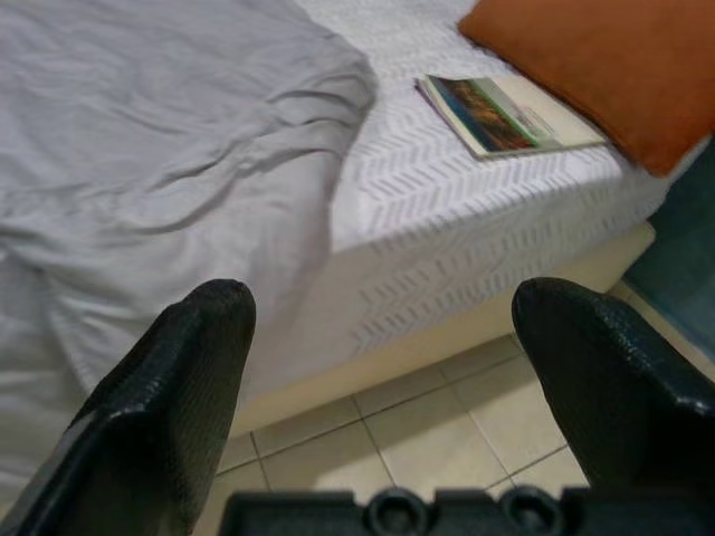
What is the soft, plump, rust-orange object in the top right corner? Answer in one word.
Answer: Pillow
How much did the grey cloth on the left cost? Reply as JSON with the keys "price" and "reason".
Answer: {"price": null, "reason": "The photo can't show what the cloth cost."}
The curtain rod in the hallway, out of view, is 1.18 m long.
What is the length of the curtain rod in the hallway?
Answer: The curtain rod in the hallway is 1.18 m long.
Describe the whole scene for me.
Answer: The photo looks down at the edge of a bed that has a white patterned sheet, with a rumpled grey cloth over the left part. A book or magazine and a rust-orange pillow lie on the right, and there are light tiles on the floor below. Two black gripper fingers reach in from the bottom corners.
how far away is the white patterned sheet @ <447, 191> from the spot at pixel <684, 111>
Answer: 33.1 centimetres
